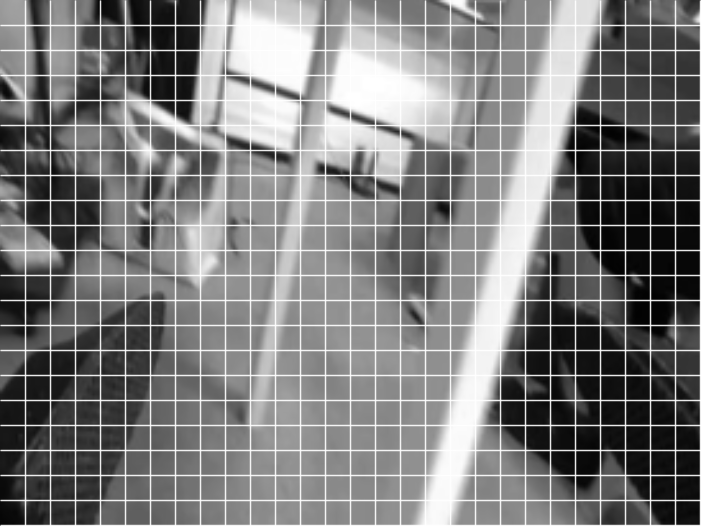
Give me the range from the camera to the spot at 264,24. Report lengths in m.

about 2.8 m

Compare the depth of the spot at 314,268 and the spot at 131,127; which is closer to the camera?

the spot at 131,127

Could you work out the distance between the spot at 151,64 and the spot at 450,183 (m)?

about 1.7 m

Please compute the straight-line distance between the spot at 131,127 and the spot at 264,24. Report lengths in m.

about 1.7 m

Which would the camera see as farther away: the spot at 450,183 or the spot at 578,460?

the spot at 450,183

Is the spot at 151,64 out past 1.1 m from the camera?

yes

